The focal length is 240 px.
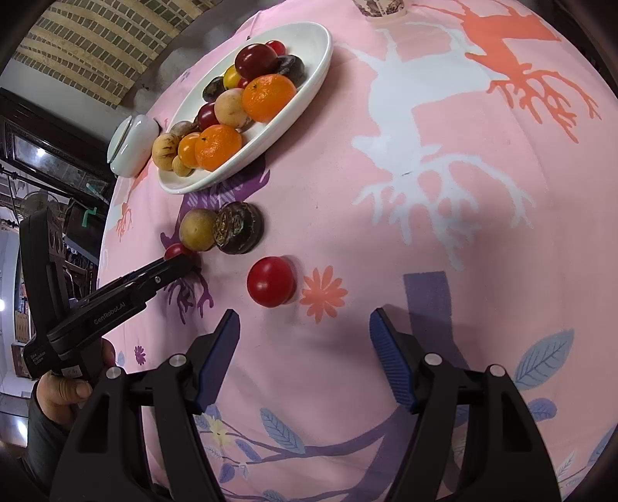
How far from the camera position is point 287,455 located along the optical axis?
0.128 m

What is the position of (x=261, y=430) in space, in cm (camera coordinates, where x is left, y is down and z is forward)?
(3.5, 13.7, 14.2)

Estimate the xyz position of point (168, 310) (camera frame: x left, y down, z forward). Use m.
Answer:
(0.153, 0.064, 0.225)

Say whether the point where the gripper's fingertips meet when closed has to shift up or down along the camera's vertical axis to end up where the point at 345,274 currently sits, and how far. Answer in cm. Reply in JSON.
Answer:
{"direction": "up", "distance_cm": 2.4}

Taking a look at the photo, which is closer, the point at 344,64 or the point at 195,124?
the point at 344,64

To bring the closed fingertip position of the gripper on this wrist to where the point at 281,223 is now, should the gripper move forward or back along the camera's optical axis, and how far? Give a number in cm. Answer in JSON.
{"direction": "forward", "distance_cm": 3.8}

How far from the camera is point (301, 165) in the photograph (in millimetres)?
170

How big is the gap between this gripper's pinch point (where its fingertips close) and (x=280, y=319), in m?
0.031

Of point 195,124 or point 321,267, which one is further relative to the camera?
point 195,124

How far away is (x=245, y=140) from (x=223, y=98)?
49mm

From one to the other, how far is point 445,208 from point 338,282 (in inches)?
2.97

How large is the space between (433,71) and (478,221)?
0.403ft

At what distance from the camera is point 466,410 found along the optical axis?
0.085 m

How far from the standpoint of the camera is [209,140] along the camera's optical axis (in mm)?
176

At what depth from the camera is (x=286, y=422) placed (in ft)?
0.444

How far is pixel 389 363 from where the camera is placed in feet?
0.292

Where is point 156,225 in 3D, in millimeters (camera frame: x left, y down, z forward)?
(203, -37, 273)

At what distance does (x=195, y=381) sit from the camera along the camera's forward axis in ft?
0.218

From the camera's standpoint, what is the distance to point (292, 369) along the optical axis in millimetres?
141

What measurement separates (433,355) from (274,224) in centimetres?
13.4

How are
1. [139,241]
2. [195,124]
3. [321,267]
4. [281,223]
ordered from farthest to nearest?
[139,241] → [195,124] → [281,223] → [321,267]

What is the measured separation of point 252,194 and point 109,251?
0.423 meters

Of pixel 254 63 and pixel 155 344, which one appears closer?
pixel 254 63

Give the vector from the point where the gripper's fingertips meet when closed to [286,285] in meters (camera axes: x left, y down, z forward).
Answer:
(0.013, -0.016, 0.013)

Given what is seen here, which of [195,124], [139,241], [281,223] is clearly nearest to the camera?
[281,223]

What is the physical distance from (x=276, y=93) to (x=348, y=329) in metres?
0.176

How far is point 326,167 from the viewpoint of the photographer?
158 mm
